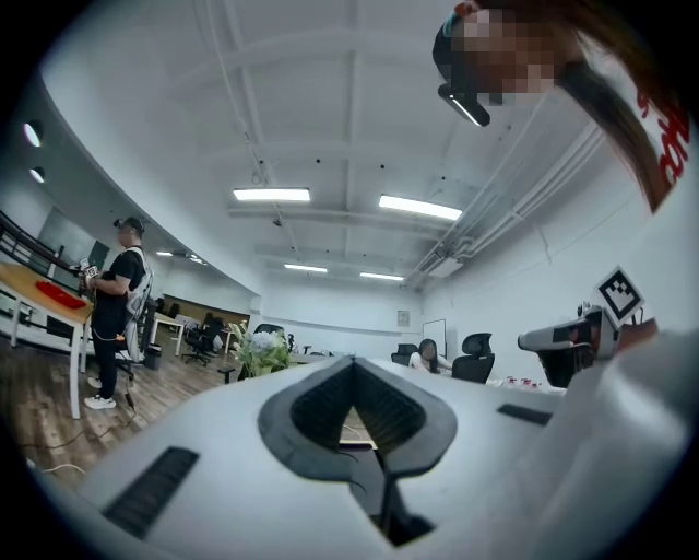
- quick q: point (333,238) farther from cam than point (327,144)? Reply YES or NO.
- YES
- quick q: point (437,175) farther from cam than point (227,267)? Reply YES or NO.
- NO
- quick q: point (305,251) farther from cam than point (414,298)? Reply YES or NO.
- NO
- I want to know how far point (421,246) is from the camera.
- Point (421,246) sits about 3.92 m away.
